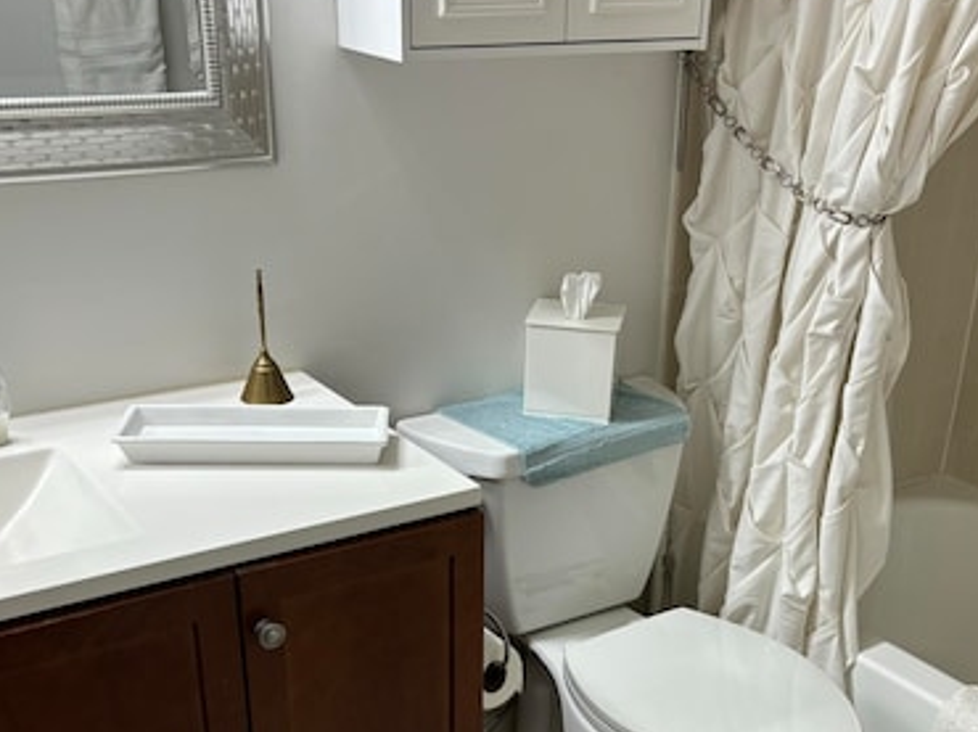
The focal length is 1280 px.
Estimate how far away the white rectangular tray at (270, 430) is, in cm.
155.3
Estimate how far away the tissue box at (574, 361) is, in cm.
190.3
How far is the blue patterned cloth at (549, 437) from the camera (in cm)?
190.9
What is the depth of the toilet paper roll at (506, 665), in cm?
195.7
